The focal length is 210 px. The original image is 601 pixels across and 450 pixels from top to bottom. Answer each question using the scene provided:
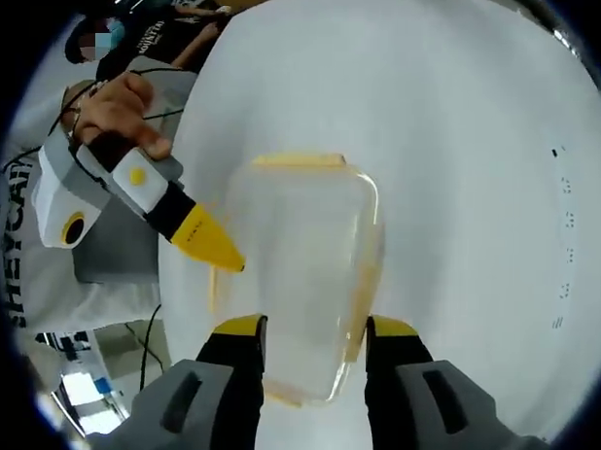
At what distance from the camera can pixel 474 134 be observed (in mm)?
140

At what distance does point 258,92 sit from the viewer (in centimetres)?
24.5

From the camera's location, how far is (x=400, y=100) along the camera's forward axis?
172 mm

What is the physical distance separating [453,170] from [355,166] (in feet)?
0.323

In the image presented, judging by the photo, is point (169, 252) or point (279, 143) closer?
point (279, 143)

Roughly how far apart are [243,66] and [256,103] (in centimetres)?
11.6

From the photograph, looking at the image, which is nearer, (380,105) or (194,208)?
(194,208)

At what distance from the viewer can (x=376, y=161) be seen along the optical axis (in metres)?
0.180

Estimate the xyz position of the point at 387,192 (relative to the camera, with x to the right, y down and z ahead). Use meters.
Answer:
(0.079, -0.030, 0.175)

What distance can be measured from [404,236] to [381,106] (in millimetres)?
138

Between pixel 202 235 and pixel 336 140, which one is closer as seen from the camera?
pixel 202 235

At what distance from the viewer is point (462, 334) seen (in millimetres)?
131

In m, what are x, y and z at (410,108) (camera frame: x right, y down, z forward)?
(0.114, -0.124, 0.168)

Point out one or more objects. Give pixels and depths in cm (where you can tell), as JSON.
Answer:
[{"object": "clear container", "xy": [307, 267]}, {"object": "white desk", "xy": [458, 136], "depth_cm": 14.8}]

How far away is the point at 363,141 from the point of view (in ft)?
0.609

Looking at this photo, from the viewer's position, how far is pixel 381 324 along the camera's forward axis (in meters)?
0.089

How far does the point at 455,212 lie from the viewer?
0.486 ft
